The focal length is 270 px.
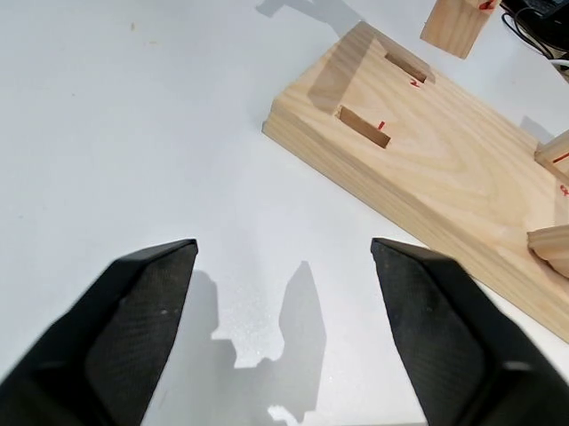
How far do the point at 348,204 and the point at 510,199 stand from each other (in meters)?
0.107

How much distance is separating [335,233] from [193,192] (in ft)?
0.273

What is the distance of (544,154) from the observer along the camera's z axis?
202 millimetres

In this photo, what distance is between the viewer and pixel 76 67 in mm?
157

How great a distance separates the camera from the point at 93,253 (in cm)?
11.9

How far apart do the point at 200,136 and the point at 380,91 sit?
0.411ft

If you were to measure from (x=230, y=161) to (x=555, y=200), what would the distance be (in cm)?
22.7

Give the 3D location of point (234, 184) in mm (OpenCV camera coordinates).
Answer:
(-28, -26, 154)

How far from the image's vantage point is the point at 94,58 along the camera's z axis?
16.3 cm

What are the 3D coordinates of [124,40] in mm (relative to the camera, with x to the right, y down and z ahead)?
(-105, -124, 176)

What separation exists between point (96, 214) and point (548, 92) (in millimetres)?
481

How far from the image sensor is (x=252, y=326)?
4.91 inches

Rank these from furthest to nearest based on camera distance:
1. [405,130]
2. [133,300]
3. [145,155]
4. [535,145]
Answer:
1. [535,145]
2. [405,130]
3. [145,155]
4. [133,300]

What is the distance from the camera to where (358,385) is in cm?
12.5

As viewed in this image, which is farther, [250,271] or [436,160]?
[436,160]

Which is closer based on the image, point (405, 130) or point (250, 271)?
point (250, 271)

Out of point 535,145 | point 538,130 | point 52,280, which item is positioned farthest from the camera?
point 538,130

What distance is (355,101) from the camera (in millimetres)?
175

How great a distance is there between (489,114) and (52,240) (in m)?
0.298

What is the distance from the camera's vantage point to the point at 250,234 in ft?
0.471

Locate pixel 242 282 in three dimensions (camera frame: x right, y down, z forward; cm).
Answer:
(-2.0, 2.6, 13.2)

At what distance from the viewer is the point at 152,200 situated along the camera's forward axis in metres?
0.137

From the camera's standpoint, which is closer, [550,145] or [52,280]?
[52,280]
